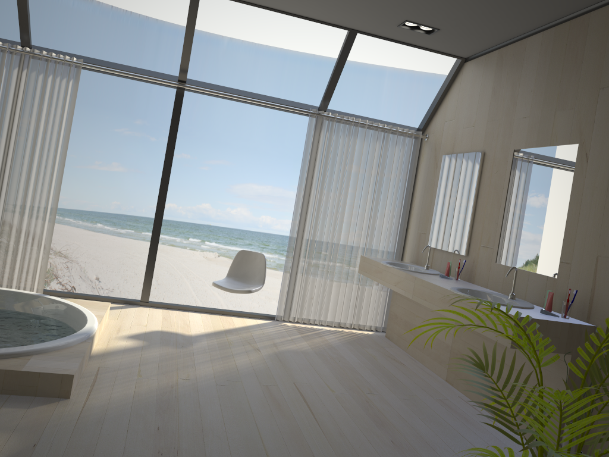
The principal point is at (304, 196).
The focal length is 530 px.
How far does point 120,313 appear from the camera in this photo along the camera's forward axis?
450cm

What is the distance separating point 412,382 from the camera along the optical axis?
3920 mm

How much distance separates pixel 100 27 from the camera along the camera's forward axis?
549 inches

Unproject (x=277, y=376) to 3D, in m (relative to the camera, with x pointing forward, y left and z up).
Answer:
(3.57, 0.18, -1.22)

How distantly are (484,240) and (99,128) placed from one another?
1233 centimetres

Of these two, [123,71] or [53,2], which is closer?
[123,71]

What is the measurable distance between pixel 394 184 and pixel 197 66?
36.1 feet

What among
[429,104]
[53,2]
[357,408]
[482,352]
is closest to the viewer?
[357,408]

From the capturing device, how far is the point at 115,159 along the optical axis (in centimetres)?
1432

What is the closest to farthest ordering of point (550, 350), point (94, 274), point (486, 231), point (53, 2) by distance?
1. point (550, 350)
2. point (486, 231)
3. point (53, 2)
4. point (94, 274)

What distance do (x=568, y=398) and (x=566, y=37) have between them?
2953 mm

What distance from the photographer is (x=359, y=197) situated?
523cm

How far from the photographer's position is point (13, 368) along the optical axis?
8.71 ft

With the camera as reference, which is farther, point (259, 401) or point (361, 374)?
point (361, 374)

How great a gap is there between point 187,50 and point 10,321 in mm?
2592

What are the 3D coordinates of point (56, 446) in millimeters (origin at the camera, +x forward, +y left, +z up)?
(2224, 1049, -1054)

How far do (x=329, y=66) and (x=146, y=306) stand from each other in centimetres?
1184

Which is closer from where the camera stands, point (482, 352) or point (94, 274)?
point (482, 352)

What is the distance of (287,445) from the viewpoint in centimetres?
259

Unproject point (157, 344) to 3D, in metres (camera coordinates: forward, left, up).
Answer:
(3.82, 1.07, -1.07)

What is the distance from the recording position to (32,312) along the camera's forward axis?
13.1 feet

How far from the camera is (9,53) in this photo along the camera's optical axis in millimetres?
4464

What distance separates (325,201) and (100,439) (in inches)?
127
